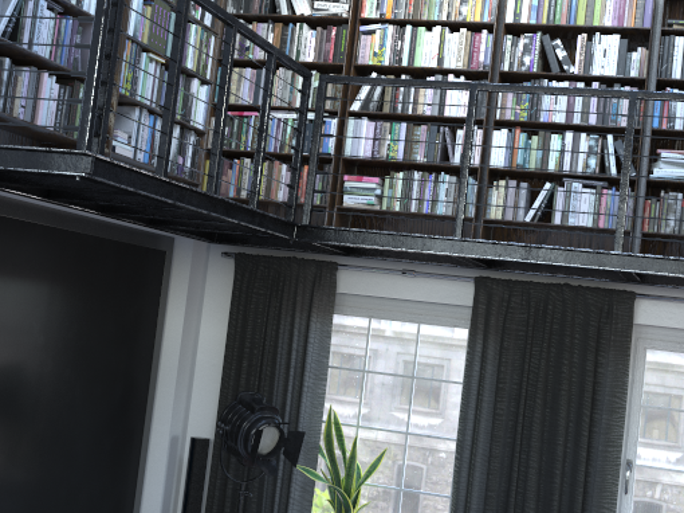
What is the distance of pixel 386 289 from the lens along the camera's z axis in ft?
23.8

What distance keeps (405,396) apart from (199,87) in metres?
2.26

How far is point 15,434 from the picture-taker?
5.99 m

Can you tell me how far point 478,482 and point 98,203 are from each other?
9.07 ft

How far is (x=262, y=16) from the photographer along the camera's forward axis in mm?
7421

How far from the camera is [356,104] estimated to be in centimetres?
716

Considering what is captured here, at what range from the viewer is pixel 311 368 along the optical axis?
285 inches

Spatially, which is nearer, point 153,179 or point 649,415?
point 153,179

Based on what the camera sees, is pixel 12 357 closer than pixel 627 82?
Yes

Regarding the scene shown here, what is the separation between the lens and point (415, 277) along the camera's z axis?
23.7 ft

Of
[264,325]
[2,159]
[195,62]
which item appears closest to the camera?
[2,159]

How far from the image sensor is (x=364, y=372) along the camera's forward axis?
740 centimetres

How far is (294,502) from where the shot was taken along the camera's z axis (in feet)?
23.6

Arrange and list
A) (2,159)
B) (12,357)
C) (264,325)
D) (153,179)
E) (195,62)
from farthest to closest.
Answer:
1. (264,325)
2. (195,62)
3. (12,357)
4. (153,179)
5. (2,159)

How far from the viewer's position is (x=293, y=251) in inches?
295

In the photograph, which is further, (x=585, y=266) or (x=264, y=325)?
(x=264, y=325)

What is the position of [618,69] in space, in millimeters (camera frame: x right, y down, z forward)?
(1572, -1062, 6681)

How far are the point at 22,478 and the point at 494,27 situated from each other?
361 centimetres

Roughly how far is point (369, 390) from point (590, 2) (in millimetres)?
2687

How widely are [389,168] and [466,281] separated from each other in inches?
33.5

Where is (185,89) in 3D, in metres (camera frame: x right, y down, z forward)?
(-0.86, -0.92, 6.56)

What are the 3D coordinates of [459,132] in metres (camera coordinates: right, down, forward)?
(0.69, -0.73, 6.94)

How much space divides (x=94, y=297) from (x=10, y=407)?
885 millimetres
